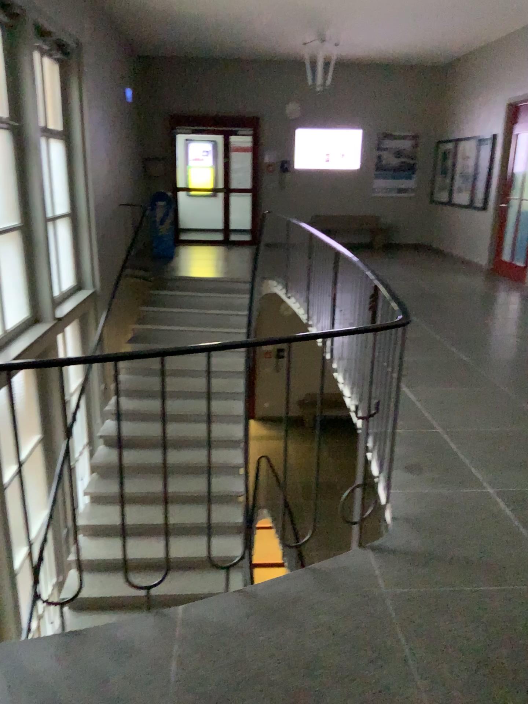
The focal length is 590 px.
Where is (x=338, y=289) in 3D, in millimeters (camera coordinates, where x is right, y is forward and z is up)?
(547, 4254, 403)

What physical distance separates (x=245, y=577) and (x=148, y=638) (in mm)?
417

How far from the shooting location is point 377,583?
2119 millimetres

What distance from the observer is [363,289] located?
4090 mm

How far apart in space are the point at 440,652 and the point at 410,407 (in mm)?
2036

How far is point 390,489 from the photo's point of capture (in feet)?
9.02

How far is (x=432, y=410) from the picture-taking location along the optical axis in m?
3.71

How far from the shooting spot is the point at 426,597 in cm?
206

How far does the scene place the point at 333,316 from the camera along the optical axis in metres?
4.32

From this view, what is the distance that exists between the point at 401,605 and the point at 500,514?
0.80 m

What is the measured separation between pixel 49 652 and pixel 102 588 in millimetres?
233

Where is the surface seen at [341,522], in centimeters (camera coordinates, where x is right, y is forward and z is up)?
(32, 241, -73)

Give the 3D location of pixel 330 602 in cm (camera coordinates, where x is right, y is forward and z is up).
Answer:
(23, 202, -89)

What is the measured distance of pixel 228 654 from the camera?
1.79 m

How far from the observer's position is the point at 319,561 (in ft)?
7.38

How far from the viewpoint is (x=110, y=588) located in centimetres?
194
